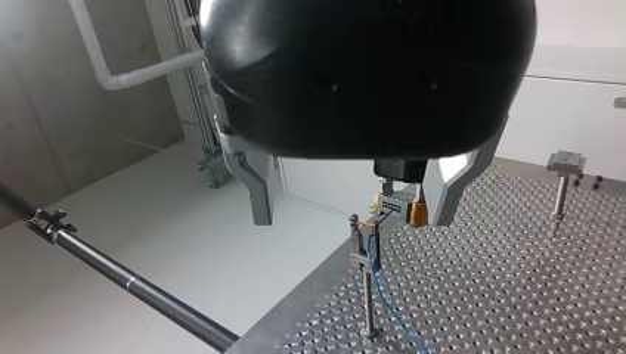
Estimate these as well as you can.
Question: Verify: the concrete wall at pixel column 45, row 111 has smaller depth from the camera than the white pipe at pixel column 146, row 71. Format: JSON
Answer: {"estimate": false}

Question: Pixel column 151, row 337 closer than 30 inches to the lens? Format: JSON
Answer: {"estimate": false}

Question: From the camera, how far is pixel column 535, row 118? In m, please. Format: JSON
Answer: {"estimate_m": 1.307}

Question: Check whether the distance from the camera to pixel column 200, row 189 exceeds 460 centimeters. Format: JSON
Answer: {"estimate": false}

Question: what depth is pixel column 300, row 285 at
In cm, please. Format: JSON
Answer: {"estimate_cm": 63.7}

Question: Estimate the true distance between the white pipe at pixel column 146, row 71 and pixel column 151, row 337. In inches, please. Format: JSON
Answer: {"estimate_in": 40.9}

